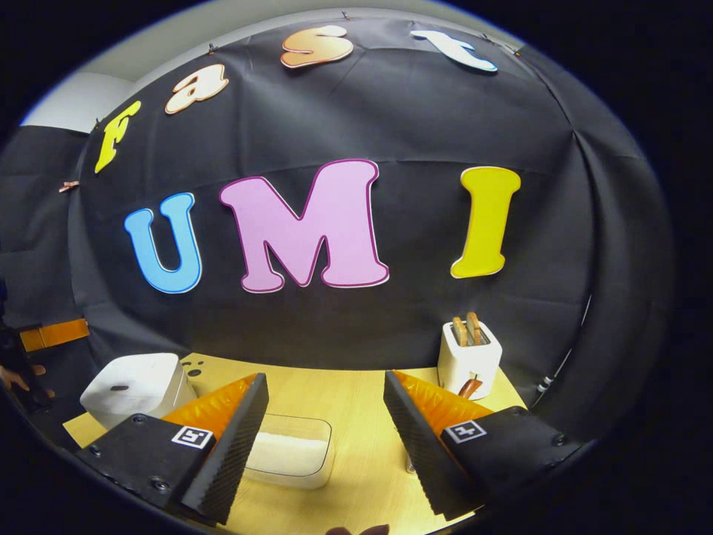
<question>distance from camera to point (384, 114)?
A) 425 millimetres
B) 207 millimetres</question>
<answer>A</answer>
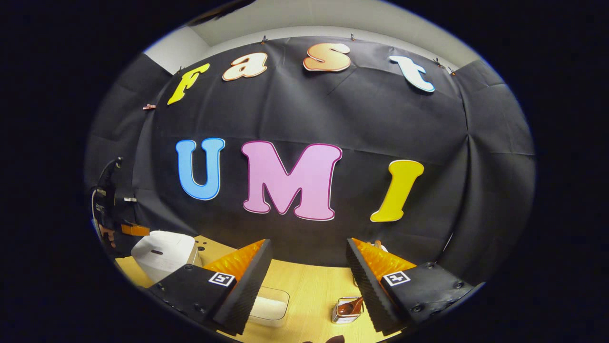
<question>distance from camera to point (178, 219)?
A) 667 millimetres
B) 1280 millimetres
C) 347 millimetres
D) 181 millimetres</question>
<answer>A</answer>
